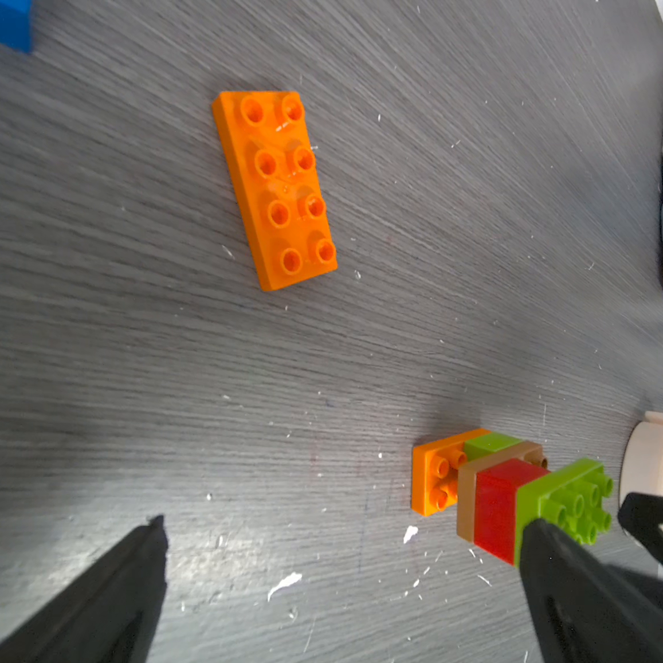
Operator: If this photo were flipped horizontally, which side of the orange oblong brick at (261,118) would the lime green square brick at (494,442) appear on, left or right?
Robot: left
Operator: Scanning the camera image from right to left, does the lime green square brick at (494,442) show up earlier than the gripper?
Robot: yes
